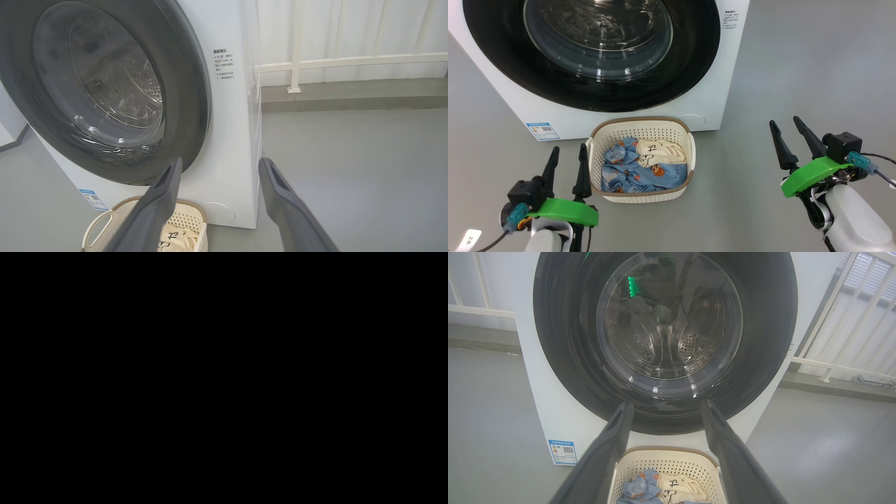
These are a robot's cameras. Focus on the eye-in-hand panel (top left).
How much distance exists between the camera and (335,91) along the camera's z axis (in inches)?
45.41

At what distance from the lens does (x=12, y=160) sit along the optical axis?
112.6 cm

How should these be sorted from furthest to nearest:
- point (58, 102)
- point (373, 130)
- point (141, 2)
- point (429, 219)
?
point (373, 130)
point (429, 219)
point (58, 102)
point (141, 2)

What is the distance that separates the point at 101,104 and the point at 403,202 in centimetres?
88.5

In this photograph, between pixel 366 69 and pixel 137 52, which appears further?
pixel 366 69

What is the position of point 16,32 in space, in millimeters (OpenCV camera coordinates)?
(-385, -175, 344)

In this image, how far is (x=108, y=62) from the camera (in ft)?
1.322

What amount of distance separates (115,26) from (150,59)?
9.2cm

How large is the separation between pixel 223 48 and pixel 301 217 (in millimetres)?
282

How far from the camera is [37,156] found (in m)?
1.116

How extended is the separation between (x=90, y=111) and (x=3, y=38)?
20.5cm

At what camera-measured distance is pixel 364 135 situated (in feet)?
2.888

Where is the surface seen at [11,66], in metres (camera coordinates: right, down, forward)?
(-0.436, -0.125, 0.378)

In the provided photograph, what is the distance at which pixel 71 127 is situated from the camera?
0.453m

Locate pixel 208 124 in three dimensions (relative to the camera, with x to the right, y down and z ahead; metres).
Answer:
(-0.029, -0.002, 0.344)

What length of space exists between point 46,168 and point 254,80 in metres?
1.230

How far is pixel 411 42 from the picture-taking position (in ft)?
3.315

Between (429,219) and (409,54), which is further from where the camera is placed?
(409,54)

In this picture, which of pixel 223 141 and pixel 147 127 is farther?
pixel 147 127

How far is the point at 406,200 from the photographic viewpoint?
0.575 meters

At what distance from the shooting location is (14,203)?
0.772 m

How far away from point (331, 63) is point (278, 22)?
36.4 centimetres

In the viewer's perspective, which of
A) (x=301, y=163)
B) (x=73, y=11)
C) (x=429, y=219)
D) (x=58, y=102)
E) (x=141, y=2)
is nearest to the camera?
(x=141, y=2)
